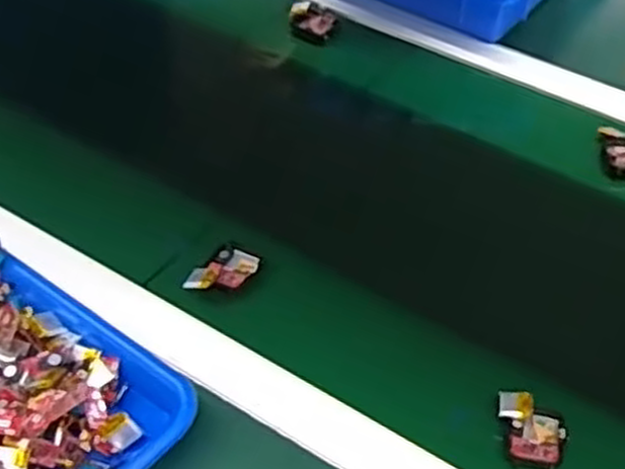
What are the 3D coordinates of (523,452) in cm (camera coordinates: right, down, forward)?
(13.4, 13.9, 47.7)

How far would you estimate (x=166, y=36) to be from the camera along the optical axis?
105.6cm

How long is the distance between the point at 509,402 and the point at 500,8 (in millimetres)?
413

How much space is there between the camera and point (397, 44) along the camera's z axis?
0.814m

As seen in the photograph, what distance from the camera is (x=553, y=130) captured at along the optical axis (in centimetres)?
75.1

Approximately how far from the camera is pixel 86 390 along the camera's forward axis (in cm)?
49.4

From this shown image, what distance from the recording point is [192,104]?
111.9 cm

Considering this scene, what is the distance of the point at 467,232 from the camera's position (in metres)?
0.822

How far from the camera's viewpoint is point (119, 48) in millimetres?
1015

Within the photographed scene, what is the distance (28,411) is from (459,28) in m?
0.550

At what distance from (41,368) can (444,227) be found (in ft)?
1.464

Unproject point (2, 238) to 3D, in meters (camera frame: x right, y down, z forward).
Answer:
(-0.213, 0.006, 0.567)

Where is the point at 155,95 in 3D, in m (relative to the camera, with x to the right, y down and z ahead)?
(-0.202, -0.175, 1.085)

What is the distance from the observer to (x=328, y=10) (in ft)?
2.674

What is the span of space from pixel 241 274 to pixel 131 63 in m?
0.538

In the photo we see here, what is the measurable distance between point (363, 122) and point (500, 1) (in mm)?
195

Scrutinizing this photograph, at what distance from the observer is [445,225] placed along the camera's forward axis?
0.815m
